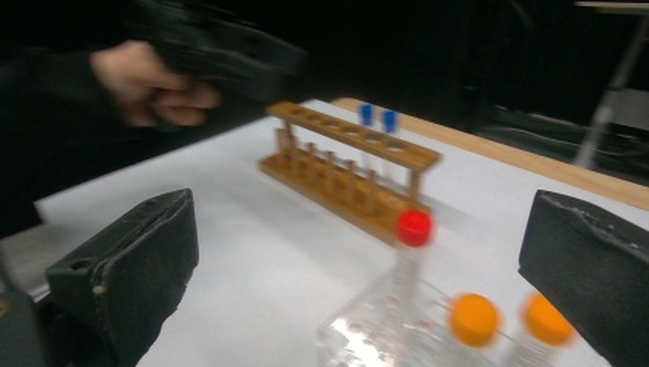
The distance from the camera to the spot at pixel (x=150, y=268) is 0.066 metres.
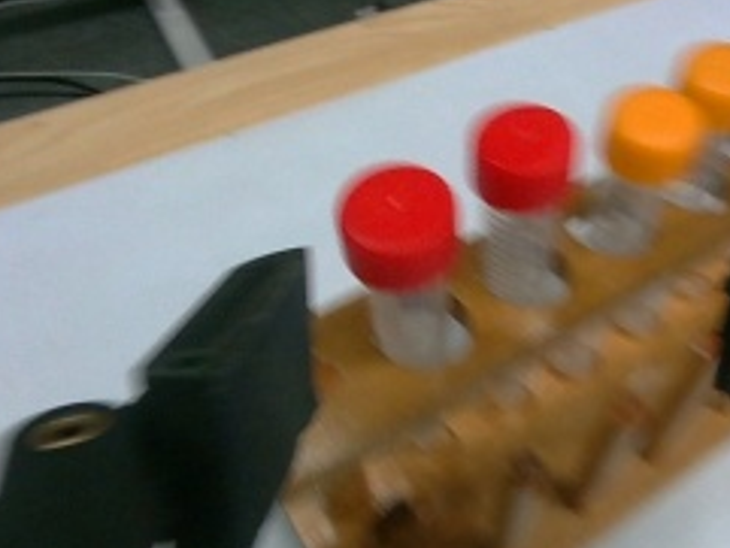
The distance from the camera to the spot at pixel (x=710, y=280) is 0.237 metres.
